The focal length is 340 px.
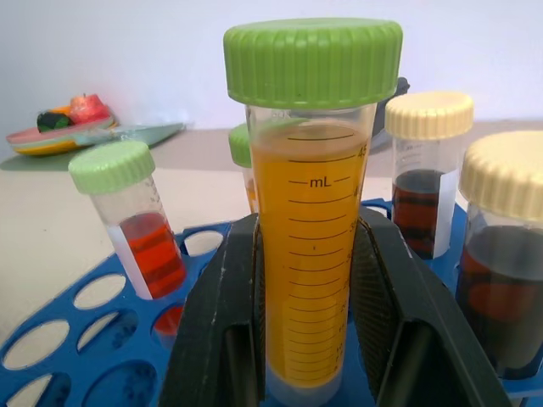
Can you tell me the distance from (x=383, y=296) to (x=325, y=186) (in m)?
0.02

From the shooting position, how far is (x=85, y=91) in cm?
74.9

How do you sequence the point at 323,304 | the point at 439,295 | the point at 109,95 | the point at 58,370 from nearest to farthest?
the point at 439,295 → the point at 323,304 → the point at 58,370 → the point at 109,95

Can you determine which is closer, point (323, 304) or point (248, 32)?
point (248, 32)

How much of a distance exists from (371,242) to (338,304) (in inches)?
0.97

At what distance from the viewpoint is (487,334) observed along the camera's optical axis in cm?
10.8

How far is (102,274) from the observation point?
19.0 centimetres

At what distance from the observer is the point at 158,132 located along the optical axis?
2.090ft

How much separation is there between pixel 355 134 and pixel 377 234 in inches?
0.94

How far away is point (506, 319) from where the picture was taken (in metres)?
0.10

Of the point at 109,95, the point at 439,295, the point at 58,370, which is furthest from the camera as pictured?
the point at 109,95

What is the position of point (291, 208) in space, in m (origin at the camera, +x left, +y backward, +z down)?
(-0.005, -0.073, 0.002)

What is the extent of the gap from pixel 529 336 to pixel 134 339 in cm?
14.5

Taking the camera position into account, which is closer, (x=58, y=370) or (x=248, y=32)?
(x=248, y=32)

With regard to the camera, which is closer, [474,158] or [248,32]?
[248,32]

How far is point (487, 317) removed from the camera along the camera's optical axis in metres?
0.11

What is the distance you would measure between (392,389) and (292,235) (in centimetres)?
3.6

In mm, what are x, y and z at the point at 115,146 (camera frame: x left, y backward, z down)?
(73, -162, -26)

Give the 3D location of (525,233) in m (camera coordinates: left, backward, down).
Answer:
(-0.069, -0.088, 0.009)

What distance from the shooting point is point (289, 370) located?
104mm

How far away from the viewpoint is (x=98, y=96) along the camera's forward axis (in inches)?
29.20

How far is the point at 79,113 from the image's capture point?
27.66 inches

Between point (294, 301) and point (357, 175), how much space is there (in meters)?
0.04
